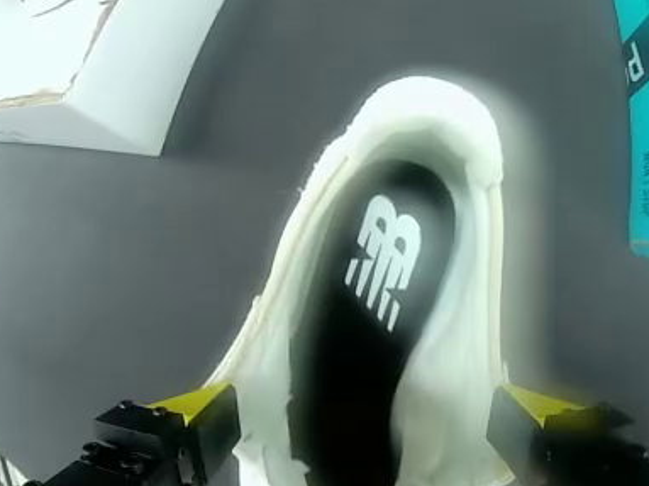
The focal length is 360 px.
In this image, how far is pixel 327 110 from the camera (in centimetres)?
21.3

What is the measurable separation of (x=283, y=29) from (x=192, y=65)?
0.07 metres

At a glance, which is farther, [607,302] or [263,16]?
[263,16]

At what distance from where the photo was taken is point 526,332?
0.19 m

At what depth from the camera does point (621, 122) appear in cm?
19.0

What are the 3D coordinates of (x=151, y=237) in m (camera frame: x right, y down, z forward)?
(-0.117, -0.005, 0.221)

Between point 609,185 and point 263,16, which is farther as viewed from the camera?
point 263,16

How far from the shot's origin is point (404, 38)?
8.30 inches

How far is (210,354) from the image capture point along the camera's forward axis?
8.38 inches

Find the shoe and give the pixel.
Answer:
[383, 358]

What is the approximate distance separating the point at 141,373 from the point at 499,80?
12.54 inches

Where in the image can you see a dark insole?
(371, 309)

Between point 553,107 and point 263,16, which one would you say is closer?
point 553,107

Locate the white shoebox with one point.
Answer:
(92,2)

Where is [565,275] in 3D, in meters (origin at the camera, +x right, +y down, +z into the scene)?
(0.153, 0.019, 0.191)

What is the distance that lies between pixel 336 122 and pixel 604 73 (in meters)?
0.22

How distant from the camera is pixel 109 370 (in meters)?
0.22

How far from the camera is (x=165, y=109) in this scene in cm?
21.2

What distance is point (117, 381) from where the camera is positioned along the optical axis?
8.70 inches

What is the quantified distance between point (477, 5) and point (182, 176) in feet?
0.80
